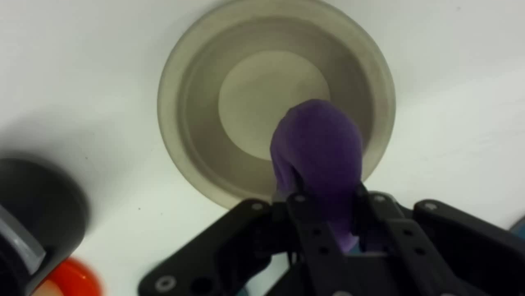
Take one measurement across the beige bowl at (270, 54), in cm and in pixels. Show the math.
Physical size ≈ 15.6 cm
Opposite edges: (159, 122), (387, 68)
Apparent size = √((387 - 159)² + (122 - 68)²) = 234 px
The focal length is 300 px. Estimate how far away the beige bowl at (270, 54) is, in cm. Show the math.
Distance from the camera = focal length · physical size / apparent size = 300 · 15.6 / 234 = 20.0 cm
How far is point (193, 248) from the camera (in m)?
0.10
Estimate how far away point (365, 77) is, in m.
0.20
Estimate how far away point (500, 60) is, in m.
0.21
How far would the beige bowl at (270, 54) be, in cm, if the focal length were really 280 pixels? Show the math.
Distance from the camera = focal length · physical size / apparent size = 280 · 15.6 / 234 = 18.7 cm
